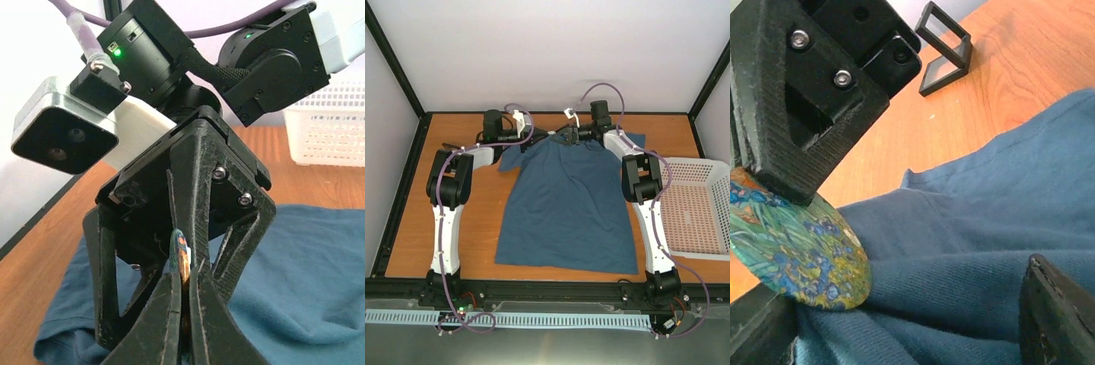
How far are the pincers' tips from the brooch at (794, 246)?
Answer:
3.5 cm.
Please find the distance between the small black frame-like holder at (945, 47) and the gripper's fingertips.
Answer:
33.9 cm.
